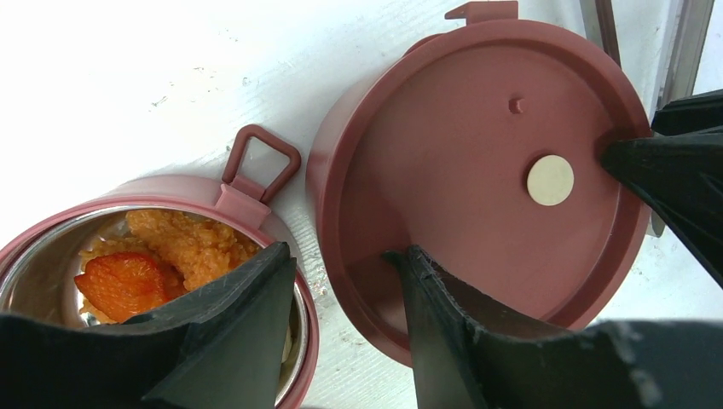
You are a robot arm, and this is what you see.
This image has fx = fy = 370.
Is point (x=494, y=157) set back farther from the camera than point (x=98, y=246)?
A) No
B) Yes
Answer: A
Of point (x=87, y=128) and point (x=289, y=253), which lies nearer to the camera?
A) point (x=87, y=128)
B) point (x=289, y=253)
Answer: B
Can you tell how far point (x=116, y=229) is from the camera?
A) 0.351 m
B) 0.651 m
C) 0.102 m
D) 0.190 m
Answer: D
